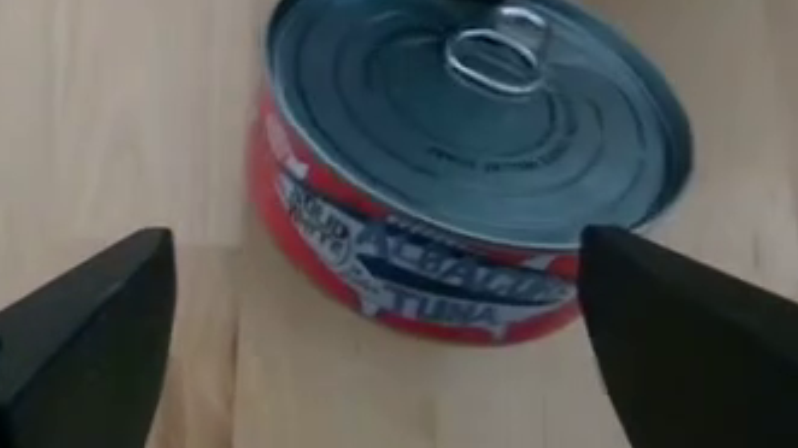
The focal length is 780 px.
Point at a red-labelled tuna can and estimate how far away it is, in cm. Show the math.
Pixel: (473, 131)
Endpoints: (264, 92), (654, 219)
Apparent span = sqrt((654 - 264)**2 + (219 - 92)**2) = 410 px
Actual span ~ 8.1 cm
Distance from the camera = focal length * actual span / apparent span = 780 * 8.1 / 410 = 15.4 cm
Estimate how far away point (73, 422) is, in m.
0.074
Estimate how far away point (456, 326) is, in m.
0.160
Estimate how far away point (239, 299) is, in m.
0.188
